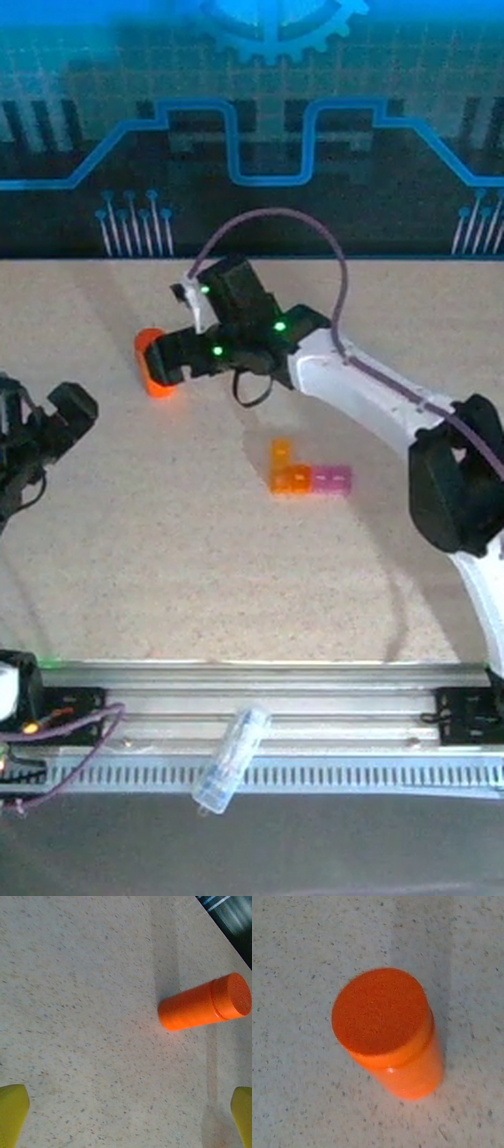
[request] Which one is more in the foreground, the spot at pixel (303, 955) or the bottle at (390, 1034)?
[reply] the bottle at (390, 1034)
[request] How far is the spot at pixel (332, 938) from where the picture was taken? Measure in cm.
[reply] Somewhere near 33.1 centimetres.
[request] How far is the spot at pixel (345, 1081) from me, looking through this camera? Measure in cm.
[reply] I'd say 26.1 centimetres.
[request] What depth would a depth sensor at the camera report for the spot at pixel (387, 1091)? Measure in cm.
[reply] Estimated at 24.8 centimetres.
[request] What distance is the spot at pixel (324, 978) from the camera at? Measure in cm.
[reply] 31.4 centimetres, roughly.
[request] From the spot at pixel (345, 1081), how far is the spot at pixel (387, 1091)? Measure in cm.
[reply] Around 3.9 centimetres.
